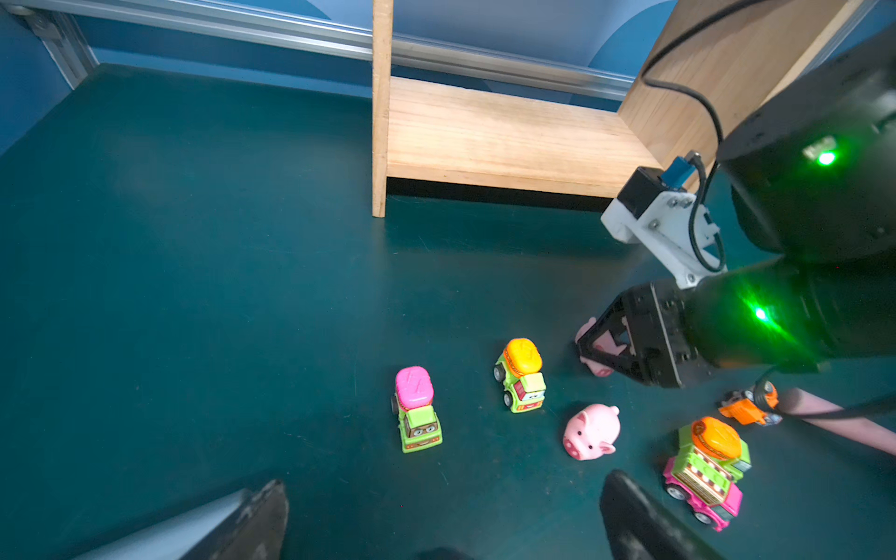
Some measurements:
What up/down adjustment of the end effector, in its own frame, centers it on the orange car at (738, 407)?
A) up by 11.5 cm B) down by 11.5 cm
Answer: B
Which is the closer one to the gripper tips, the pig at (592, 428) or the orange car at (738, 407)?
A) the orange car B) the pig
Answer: B
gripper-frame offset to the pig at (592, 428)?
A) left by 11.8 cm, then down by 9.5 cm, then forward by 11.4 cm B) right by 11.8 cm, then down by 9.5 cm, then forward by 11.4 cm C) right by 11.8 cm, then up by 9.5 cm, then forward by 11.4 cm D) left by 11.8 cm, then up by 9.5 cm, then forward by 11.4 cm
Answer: B
